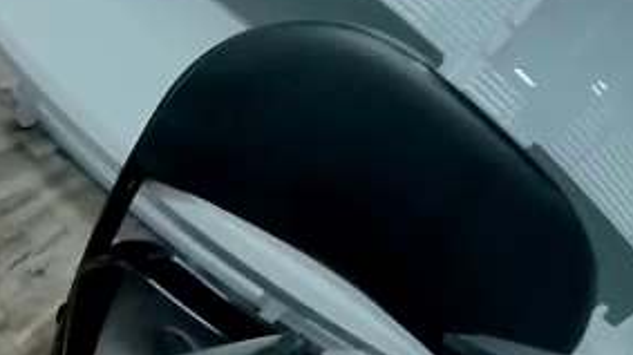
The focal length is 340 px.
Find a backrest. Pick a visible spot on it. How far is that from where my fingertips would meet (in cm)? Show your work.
Where the fingertips would meet: pixel (389, 329), depth ≈ 11.0 cm
Backrest: pixel (318, 130), depth ≈ 23.9 cm
Ahead = object depth - fingertip depth = 23.9 - 11.0 = 12.9 cm
Right of the fingertips ≈ -4.2 cm
Down from the fingertips ≈ -8.6 cm
Total distance = sqrt(ahead^2 + right^2 + down^2) = sqrt(12.9^2 + (-4.2)^2 + (-8.6)^2) = 16.1 cm
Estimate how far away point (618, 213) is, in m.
0.87
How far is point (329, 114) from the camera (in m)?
0.23
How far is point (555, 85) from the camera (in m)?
0.76
